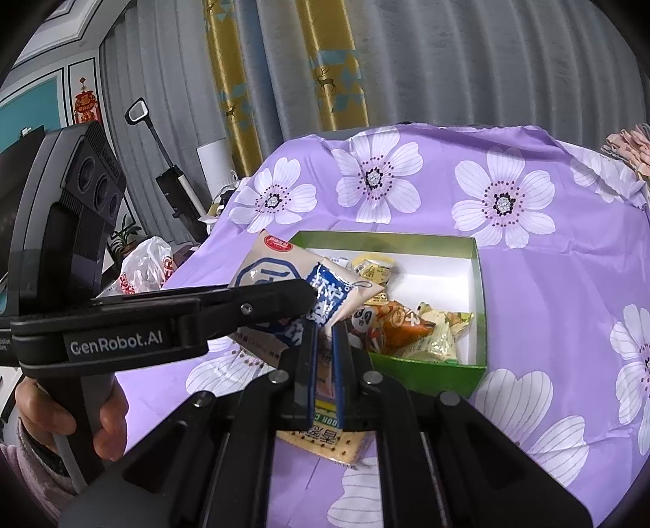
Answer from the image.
Estimate the real-world distance between the spot at pixel (289, 247) and the spot at pixel (339, 382). Answer in cm. Leave out the unit.
8.7
Give me the depth of the spot at pixel (380, 150). Answer in cm. Leave out the unit.
52.3
Of the spot at pixel (505, 152) and the spot at pixel (365, 423), which one is farther from the camera?
spot at pixel (505, 152)
The spot at pixel (217, 229) and the spot at pixel (289, 247): which of them is farther from the lens?
spot at pixel (217, 229)
